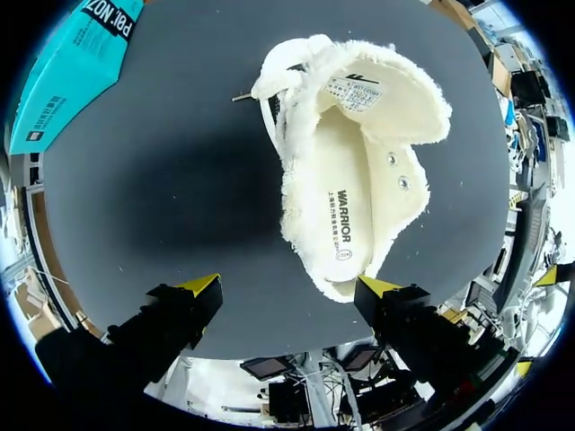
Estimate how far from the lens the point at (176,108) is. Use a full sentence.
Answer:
From the lens, the point at (176,108) is about 16 cm away.
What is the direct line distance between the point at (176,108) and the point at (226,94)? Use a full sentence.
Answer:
Taking depth into account, the point at (176,108) and the point at (226,94) are 6 cm apart.
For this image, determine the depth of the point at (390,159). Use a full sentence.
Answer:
The point at (390,159) lies at roughly 11 cm from the camera.
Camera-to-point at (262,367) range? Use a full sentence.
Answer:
The depth of the point at (262,367) is 77 cm.
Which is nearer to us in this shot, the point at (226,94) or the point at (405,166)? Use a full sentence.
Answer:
Of the two, the point at (226,94) and the point at (405,166), the one nearest the camera is the point at (405,166).
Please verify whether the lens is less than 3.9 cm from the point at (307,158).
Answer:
no
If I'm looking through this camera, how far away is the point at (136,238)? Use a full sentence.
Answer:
The range from the camera to the point at (136,238) is 19 cm.
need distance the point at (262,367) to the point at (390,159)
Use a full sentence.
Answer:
distance from the point at (262,367) to the point at (390,159) is roughly 114 cm
